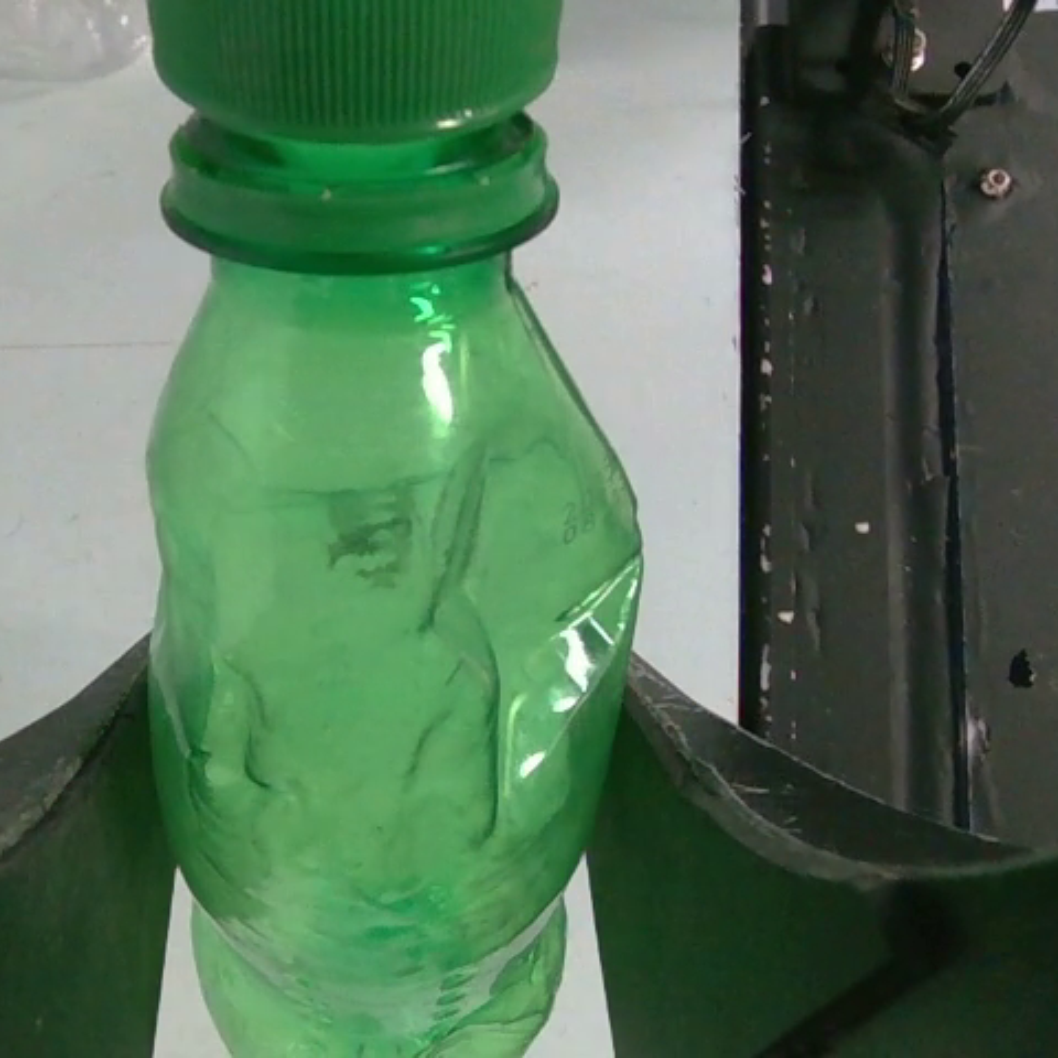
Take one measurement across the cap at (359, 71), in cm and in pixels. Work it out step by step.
Actual span ~ 2.8 cm
Opposite edges: (159, 71), (554, 71)
Span in pixels = 554 - 159 = 395 px
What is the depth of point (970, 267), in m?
0.315
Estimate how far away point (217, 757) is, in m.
0.088
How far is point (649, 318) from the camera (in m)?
0.324
